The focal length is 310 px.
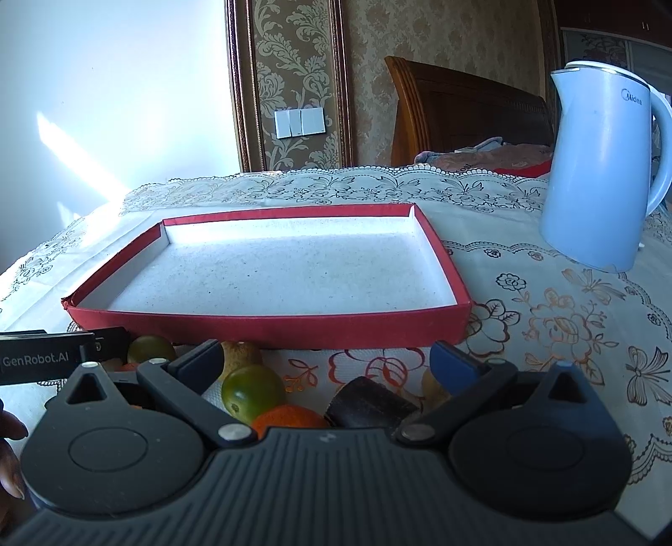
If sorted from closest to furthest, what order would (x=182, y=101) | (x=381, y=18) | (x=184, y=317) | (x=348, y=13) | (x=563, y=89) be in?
(x=184, y=317)
(x=563, y=89)
(x=182, y=101)
(x=348, y=13)
(x=381, y=18)

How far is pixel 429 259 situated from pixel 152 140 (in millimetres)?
861

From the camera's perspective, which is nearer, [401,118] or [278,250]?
[278,250]

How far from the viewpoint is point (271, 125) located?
88.7cm

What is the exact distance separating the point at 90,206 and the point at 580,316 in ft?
3.618

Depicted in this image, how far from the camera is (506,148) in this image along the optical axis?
4.061ft

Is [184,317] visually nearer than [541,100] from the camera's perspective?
Yes

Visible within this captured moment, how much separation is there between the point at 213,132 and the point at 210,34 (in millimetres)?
318

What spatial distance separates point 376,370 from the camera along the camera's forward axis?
183 mm

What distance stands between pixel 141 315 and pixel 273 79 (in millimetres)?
876

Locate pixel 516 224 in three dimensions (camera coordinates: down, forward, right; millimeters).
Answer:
(-53, 353, 249)

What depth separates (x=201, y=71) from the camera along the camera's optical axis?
733 millimetres

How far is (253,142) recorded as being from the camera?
34.35 inches

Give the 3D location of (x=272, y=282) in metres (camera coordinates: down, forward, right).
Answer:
(0.015, 0.275, -0.047)

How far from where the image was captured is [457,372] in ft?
0.320

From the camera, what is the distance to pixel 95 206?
754mm

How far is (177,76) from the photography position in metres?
0.714

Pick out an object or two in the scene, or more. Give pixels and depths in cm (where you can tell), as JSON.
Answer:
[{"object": "light blue kettle", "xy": [601, 168]}, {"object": "green fruit", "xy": [252, 389], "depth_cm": 14.5}, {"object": "pale pear-like fruit", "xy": [240, 357], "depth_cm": 17.1}, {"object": "shallow red tray", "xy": [269, 326], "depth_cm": 18.5}]
